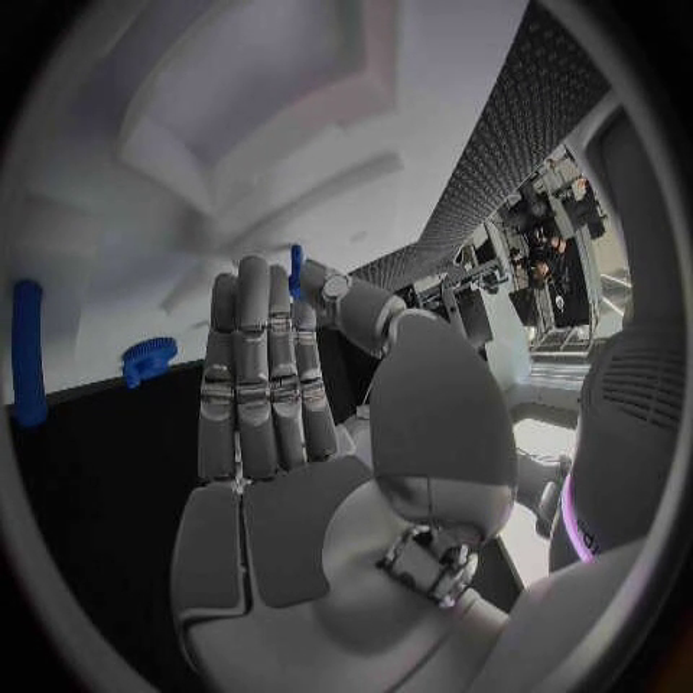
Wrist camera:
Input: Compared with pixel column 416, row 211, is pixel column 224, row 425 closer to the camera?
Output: Yes.
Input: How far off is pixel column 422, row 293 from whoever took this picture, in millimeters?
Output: Around 1168mm.
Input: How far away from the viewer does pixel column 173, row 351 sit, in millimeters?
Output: Around 165mm.
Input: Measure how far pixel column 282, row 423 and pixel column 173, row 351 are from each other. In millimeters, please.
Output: Around 173mm.
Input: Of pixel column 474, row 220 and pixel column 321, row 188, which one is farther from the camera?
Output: Pixel column 474, row 220.
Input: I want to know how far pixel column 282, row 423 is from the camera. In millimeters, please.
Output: Around 90mm.
